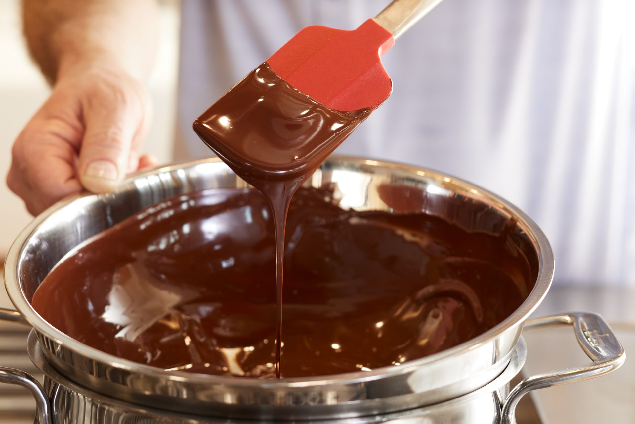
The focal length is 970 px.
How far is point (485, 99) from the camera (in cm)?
57.1
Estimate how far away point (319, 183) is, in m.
0.452
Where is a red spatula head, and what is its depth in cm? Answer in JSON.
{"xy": [338, 65], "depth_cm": 39.2}
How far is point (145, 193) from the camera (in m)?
0.436
